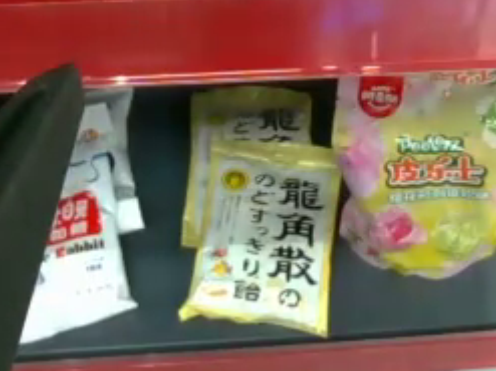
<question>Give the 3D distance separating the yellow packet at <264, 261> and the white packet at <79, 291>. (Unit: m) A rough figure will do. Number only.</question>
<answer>0.17</answer>
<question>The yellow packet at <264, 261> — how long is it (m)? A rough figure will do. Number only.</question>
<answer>0.18</answer>
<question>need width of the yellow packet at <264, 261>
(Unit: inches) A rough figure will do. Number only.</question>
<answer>5</answer>
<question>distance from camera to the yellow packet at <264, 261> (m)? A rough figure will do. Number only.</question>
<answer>0.61</answer>
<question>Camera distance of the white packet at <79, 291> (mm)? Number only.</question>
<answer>592</answer>
